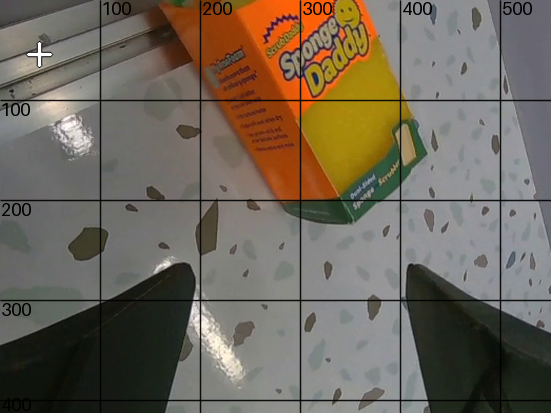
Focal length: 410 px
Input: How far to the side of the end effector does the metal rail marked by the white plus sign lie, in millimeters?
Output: Around 122mm left.
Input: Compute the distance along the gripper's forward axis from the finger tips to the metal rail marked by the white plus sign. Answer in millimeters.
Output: The metal rail marked by the white plus sign: 98mm.
